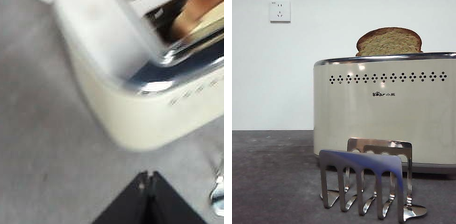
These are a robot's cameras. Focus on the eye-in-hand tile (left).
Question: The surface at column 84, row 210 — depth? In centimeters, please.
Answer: about 47.6 cm

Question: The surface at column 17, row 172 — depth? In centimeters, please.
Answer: about 49.5 cm

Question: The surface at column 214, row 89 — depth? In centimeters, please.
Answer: about 38.2 cm

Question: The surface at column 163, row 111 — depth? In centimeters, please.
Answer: about 36.6 cm

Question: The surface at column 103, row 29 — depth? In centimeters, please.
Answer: about 34.3 cm

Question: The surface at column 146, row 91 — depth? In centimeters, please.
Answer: about 32.8 cm

